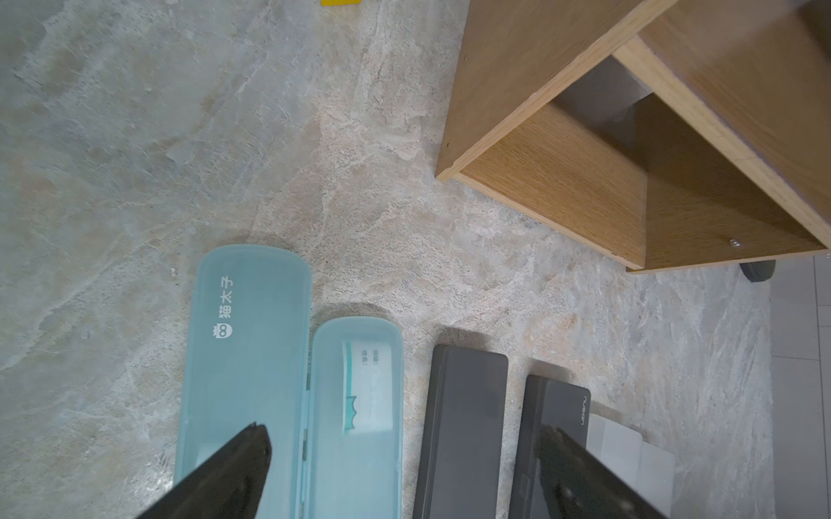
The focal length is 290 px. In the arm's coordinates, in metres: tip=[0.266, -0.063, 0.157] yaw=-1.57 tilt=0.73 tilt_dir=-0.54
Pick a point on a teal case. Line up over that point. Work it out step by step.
Teal case: at (258, 377)
Where the gripper would land: (329, 368)
Error right in the image ≈ -0.047 m
Error up in the image ≈ -0.002 m
Image right, in the arm's axes = (cos(yaw), sin(yaw)) = (cos(-1.57), sin(-1.57)) = (0.001, -1.000)
Image up, in the arm's axes = (-sin(yaw), cos(yaw)) = (1.000, 0.001)
Move = error right × image right + error up × image up = -0.047 × (0.001, -1.000) + (-0.002) × (1.000, 0.001) = (-0.002, 0.047) m
Goal = tip + move = (0.266, -0.063) + (-0.002, 0.047) = (0.264, -0.016) m
Length of the move = √((-0.002)² + 0.047²) = 0.047 m
Lined up already (within 0.02 m)? 0.047 ≥ 0.02, so no
